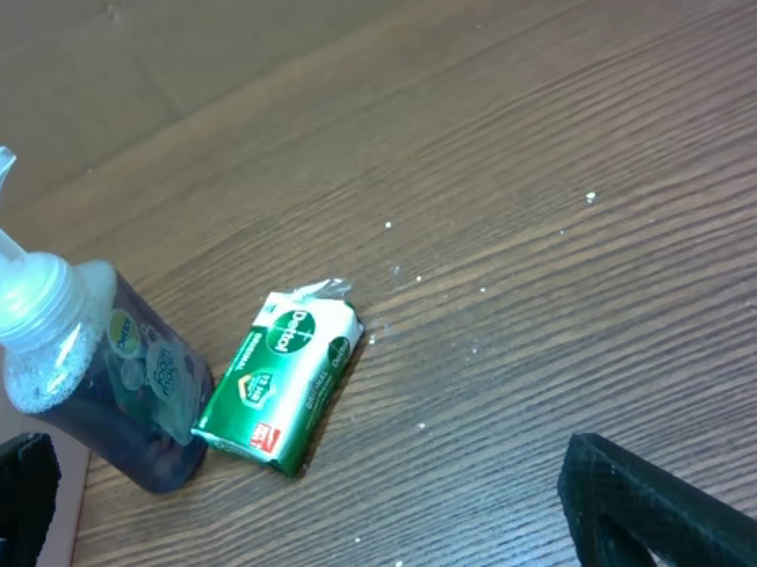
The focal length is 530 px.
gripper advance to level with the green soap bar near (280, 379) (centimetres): 14
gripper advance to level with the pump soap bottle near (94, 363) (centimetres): 11
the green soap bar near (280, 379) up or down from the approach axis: down
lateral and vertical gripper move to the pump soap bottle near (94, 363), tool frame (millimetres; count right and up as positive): [-86, -55]
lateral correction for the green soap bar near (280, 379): left
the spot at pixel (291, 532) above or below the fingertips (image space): below
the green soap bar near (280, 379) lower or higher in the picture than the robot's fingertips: higher
